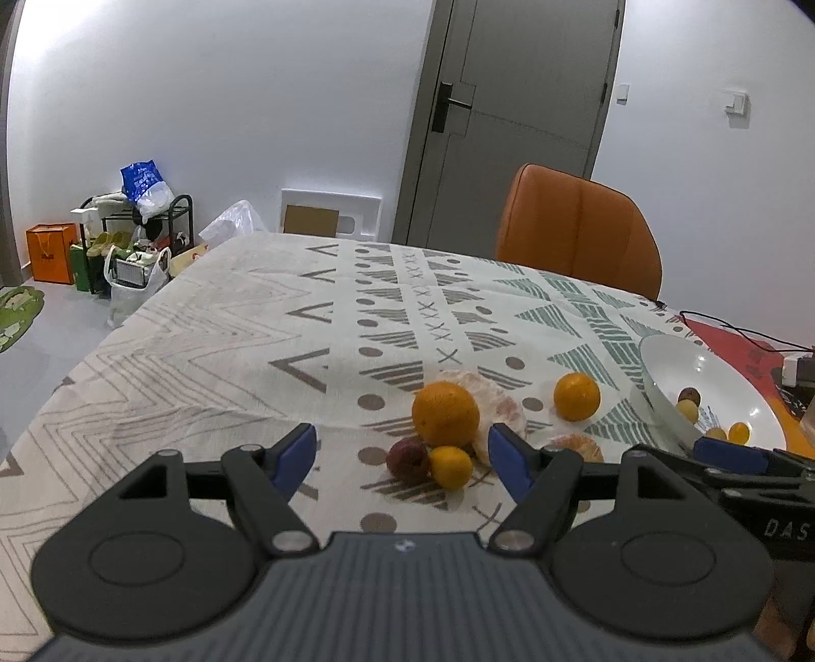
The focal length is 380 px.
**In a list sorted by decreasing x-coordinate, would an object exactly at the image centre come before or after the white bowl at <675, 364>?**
After.

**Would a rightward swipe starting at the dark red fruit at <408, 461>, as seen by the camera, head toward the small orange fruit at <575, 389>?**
Yes.

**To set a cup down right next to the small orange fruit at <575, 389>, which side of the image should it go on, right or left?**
Right.

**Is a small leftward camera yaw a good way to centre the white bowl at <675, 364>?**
No.

